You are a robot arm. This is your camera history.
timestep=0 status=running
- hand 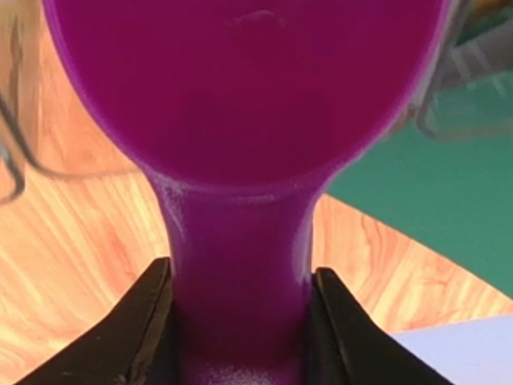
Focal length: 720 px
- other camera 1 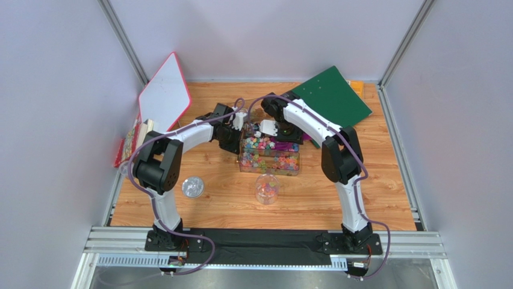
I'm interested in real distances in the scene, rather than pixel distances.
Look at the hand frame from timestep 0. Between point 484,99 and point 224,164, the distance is 14.0cm.
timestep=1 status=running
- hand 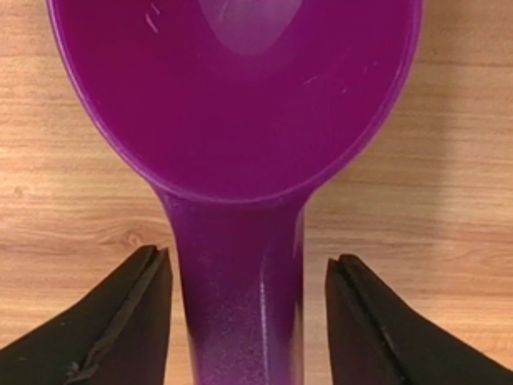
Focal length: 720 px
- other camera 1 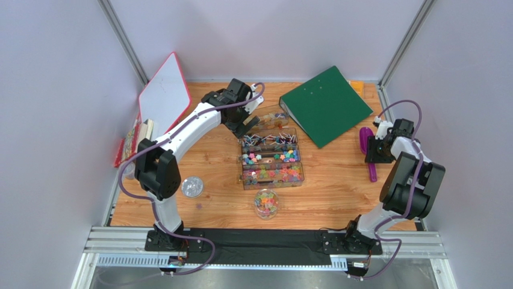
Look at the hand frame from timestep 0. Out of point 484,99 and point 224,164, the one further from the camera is point 484,99.
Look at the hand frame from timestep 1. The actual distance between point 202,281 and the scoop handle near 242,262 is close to 0.9cm.
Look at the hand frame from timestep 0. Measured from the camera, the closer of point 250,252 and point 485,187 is point 250,252.
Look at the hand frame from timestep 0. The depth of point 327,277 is 12.6cm.
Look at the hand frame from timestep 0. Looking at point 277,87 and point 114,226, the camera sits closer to point 277,87.
